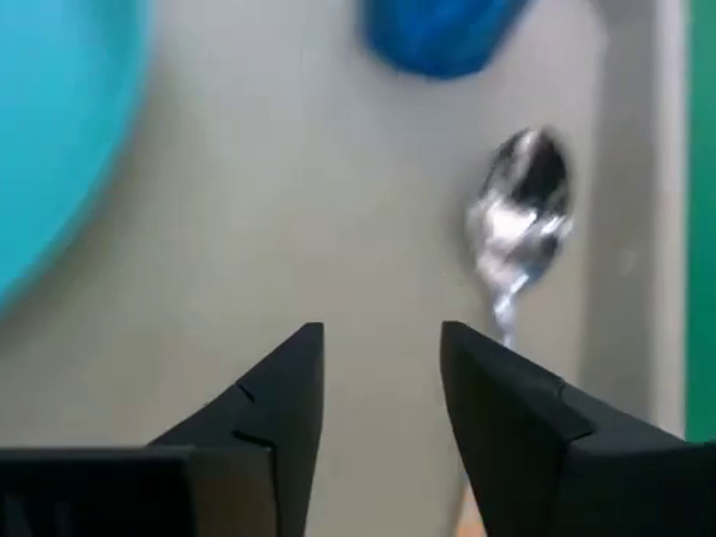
What depth does the camera see the spoon @ (522,194) at?
[A] 98 millimetres
[B] 167 millimetres
[B]

distance camera the cup @ (440,30)
[A] 117 millimetres
[B] 347 millimetres
[C] 242 millimetres
[D] 168 millimetres
[D]

How far is the point at (38,369) from where the picture was taken?
[A] 376 millimetres
[B] 596 millimetres
[C] 150 millimetres
[D] 237 millimetres
[C]

If I'm looking through this camera, how far away is the point at (99,306)?
[A] 80 millimetres
[B] 156 millimetres
[B]

Give me the depth of the point at (205,161).
[A] 17 millimetres
[B] 170 millimetres
[C] 37 millimetres
[D] 80 millimetres
[B]

Report the depth value at the point at (111,166).
[A] 249 millimetres
[B] 166 millimetres
[C] 111 millimetres
[B]

Which is the far one, the point at (69,223) or the point at (430,118)?
[A] the point at (69,223)
[B] the point at (430,118)
[B]

